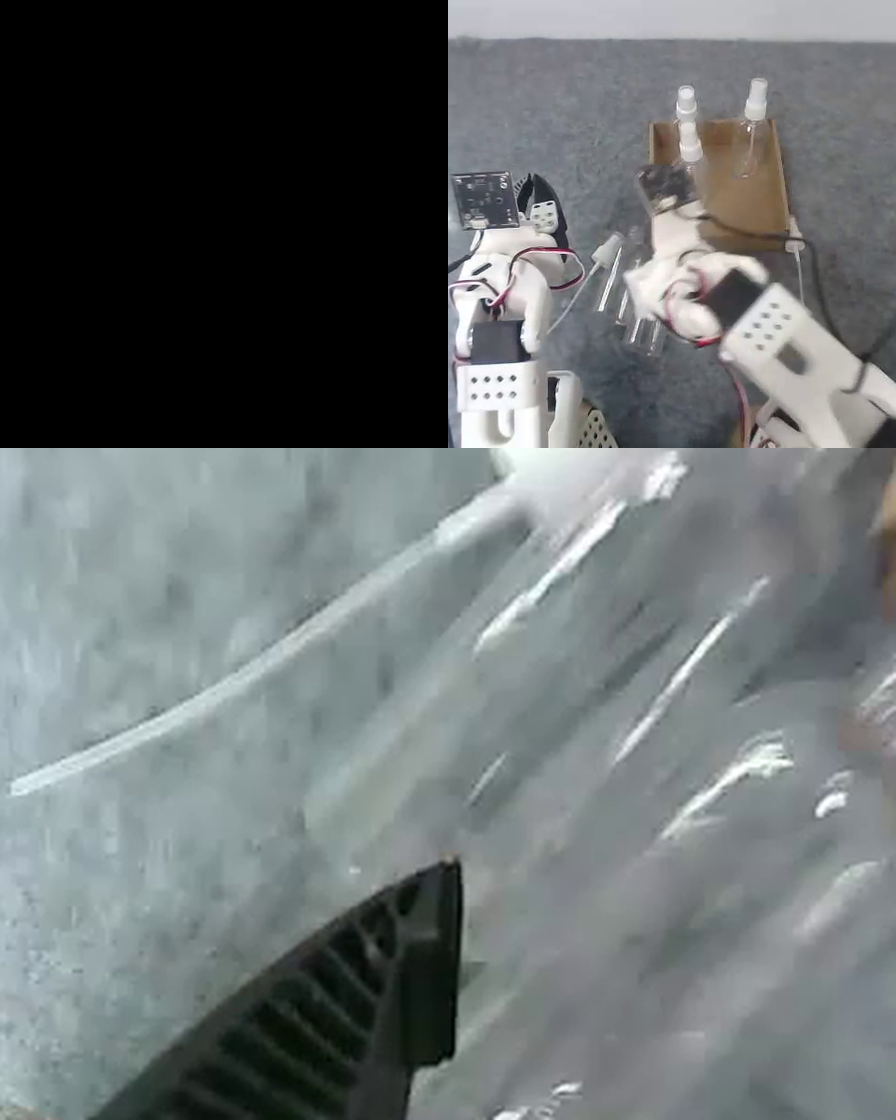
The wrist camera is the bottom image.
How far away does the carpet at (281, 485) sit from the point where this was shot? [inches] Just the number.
10.0

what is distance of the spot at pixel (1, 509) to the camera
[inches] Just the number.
10.8

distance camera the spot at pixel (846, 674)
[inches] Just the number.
8.5

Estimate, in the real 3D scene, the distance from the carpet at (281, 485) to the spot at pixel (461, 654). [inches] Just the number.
2.1

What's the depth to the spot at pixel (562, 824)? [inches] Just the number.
9.1

